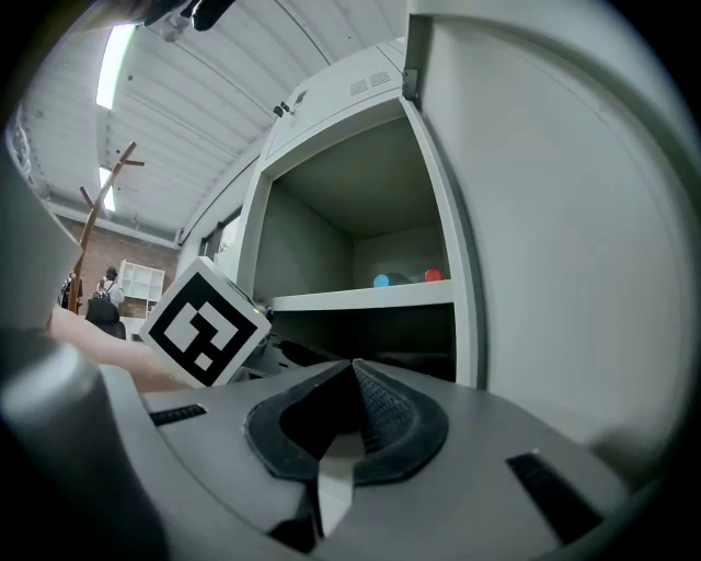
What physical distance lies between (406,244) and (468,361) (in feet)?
1.59

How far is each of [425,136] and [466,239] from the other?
0.10 metres

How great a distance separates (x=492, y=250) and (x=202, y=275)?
0.16 meters

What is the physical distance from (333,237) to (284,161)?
27.7cm

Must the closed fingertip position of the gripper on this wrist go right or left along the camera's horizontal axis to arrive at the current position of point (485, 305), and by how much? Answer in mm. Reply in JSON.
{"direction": "right", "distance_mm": 84}

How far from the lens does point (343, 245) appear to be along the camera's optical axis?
0.54 meters

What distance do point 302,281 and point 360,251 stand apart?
294 millimetres

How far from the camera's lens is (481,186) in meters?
0.07

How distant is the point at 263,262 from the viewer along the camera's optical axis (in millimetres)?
263

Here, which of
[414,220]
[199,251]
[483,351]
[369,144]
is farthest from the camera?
[199,251]

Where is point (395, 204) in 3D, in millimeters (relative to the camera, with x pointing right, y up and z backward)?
(109, 185, -385)

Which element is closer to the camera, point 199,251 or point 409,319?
point 409,319

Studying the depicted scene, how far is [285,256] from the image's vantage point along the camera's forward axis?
0.31 m

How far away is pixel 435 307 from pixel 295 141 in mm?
509

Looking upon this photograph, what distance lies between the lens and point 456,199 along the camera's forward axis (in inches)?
3.72

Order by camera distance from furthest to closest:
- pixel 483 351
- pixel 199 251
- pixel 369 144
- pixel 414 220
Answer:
pixel 199 251 > pixel 414 220 > pixel 369 144 > pixel 483 351

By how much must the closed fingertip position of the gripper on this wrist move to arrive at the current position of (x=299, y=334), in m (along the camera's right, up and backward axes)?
(-0.099, -0.061, -0.211)

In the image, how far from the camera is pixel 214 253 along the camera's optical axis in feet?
7.62

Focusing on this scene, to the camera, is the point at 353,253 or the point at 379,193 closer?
the point at 379,193

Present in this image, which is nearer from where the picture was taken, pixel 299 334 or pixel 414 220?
pixel 299 334

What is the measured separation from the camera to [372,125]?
0.555ft

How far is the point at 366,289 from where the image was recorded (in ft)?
0.56

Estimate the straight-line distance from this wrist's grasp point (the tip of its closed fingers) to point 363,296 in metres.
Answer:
0.07

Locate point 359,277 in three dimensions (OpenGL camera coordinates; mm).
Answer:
(27, 2, -572)

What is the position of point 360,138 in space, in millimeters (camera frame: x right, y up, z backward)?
(13, 209, -204)

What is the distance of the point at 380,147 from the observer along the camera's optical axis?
0.22 m

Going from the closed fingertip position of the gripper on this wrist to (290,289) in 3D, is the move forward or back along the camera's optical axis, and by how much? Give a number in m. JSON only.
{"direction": "forward", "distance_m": 0.208}
